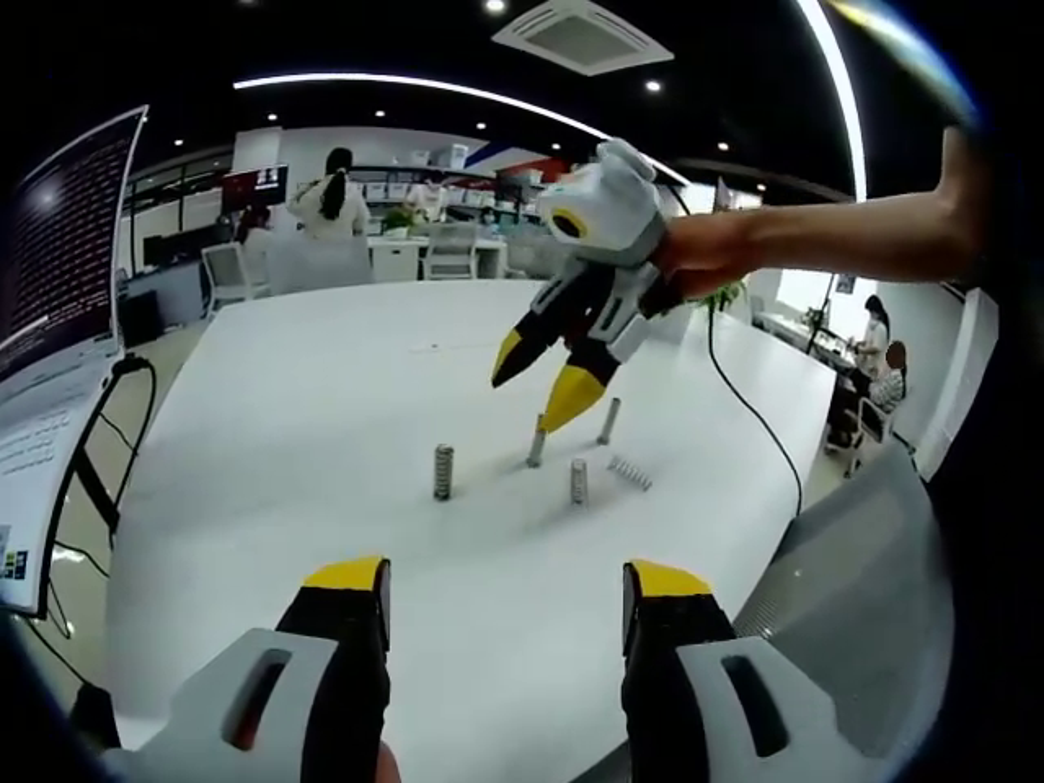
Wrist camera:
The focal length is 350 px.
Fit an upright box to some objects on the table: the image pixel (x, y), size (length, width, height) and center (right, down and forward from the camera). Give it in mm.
1. metal spring: [444, 454]; [15, 5, 57]; [-67, 72, 280] mm

